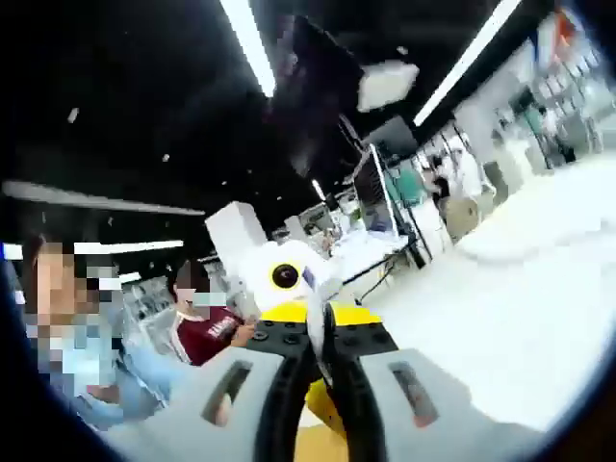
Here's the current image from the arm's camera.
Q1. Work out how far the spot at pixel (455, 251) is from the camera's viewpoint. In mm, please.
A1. about 489 mm

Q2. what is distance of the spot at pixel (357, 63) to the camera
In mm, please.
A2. about 359 mm

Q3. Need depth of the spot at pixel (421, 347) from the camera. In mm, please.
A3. about 229 mm

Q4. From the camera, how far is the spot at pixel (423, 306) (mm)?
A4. about 340 mm

